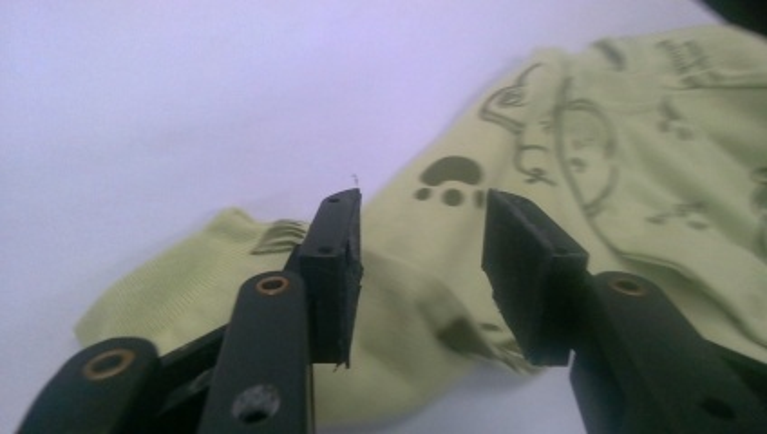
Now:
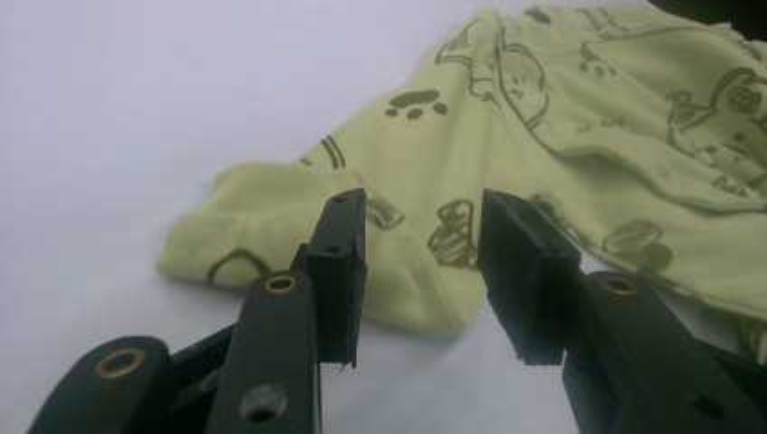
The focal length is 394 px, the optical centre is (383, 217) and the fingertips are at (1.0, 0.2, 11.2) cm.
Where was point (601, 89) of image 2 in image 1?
[682, 157]
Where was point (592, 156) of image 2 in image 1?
[662, 262]
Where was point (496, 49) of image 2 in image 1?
[556, 106]
